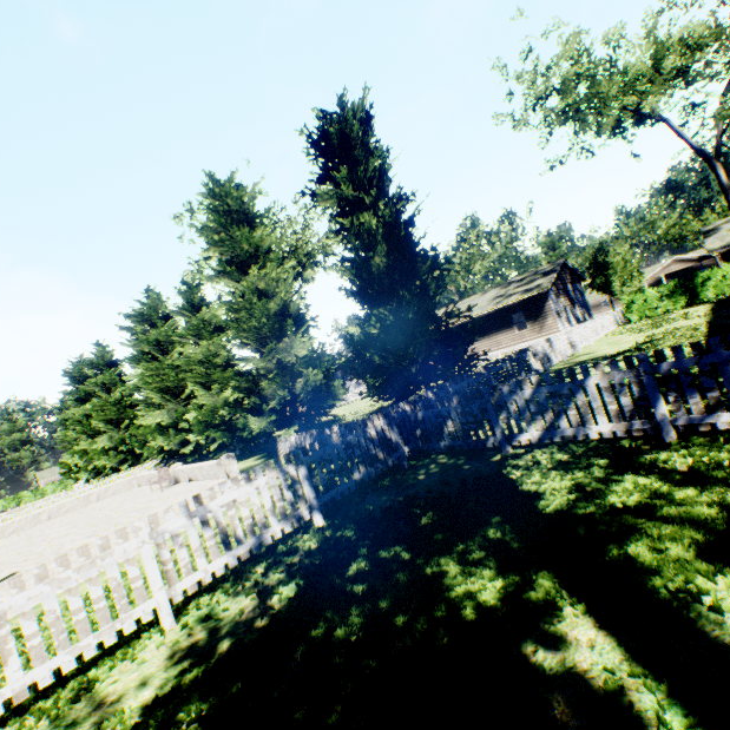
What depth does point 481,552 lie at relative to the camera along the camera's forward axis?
4229mm

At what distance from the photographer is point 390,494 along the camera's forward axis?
731 centimetres

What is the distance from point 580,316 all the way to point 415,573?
3506cm

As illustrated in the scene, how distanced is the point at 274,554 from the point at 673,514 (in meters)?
5.43

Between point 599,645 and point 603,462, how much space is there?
3.50 metres

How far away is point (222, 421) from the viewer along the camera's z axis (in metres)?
21.4

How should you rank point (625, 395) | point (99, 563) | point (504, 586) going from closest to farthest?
point (504, 586) < point (99, 563) < point (625, 395)

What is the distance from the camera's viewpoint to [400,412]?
911 centimetres

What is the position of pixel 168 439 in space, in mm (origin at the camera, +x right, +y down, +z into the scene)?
(-11871, 4468, 22526)

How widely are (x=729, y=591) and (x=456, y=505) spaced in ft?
10.4

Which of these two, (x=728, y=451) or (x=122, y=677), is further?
(x=728, y=451)

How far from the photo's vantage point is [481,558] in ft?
13.4

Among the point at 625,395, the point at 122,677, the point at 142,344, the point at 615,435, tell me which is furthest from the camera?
the point at 142,344

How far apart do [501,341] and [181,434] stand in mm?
25074

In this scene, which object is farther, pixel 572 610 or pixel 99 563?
pixel 99 563

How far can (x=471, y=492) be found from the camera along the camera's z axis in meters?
6.11

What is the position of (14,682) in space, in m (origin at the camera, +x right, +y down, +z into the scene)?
(-3.65, 3.31, 3.87)

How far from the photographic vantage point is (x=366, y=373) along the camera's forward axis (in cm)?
1370

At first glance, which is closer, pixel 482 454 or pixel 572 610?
pixel 572 610

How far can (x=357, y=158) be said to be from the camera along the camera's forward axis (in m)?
13.7

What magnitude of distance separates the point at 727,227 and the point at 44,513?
167ft

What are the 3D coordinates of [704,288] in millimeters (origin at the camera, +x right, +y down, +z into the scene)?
(21355, -4828, 24090)

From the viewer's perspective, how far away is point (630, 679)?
238cm
